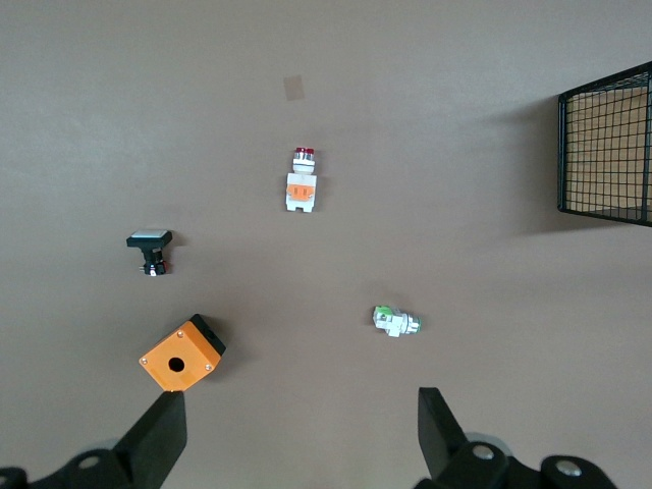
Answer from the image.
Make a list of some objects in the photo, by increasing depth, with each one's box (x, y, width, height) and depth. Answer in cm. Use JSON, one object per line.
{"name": "white and orange device", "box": [286, 148, 31, 65], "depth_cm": 51.5}
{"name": "orange block", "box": [287, 184, 28, 18], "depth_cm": 51.6}
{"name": "black wire basket", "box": [558, 62, 94, 164], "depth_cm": 51.7}
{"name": "orange block", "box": [140, 315, 85, 76], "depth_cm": 52.3}
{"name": "black plastic part", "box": [126, 230, 46, 46], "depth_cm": 52.9}
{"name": "white and green fitting", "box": [373, 306, 49, 31], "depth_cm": 53.9}
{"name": "black plastic part", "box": [189, 314, 37, 42], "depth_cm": 57.0}

